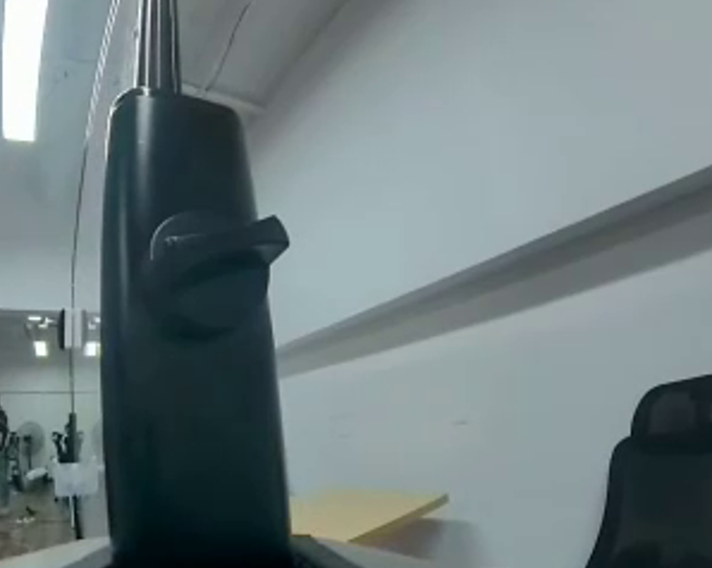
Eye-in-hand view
* **lens-to-point 474,514 distance:** 1.29 meters.
* **point 433,440 range from camera:** 1.47 meters.
* **depth of point 32,378:** 3.52 meters.
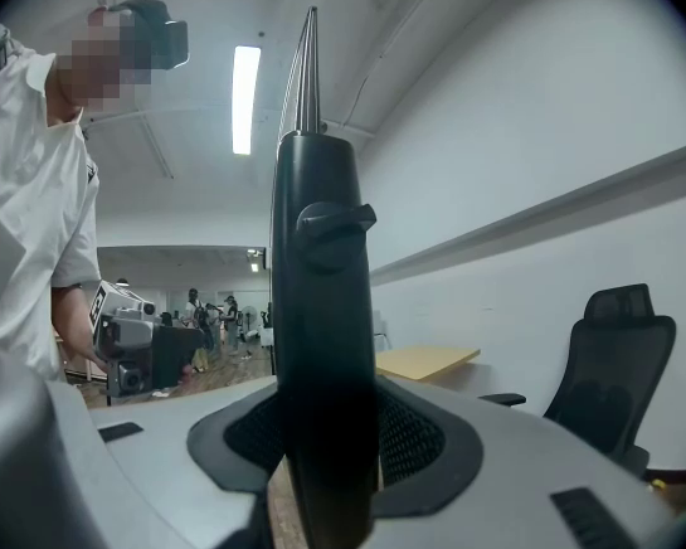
* **lens-to-point 170,253 distance:** 4.10 meters.
* **point 366,139 range from camera:** 2.27 meters.
* **depth of point 507,280:** 1.01 meters.
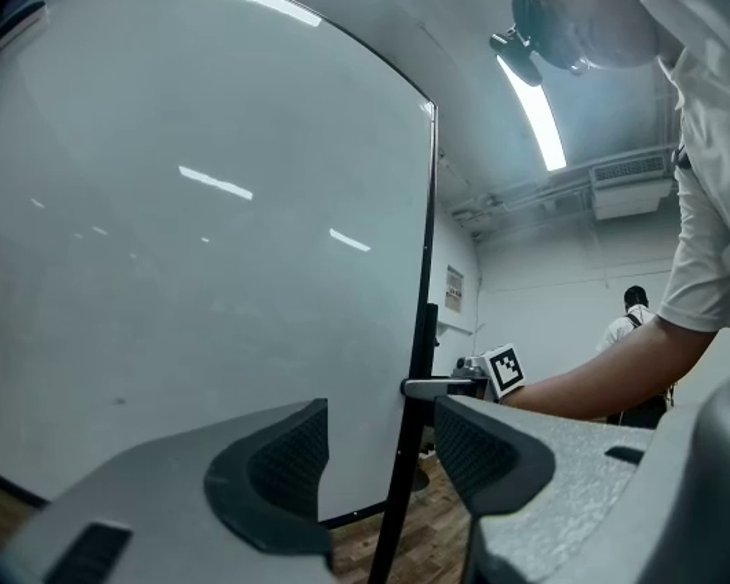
* **lens-to-post @ 412,404 distance:** 0.27 meters.
* **point 309,367 range from camera:** 0.21 meters.
* **depth of point 429,440:** 1.86 meters.
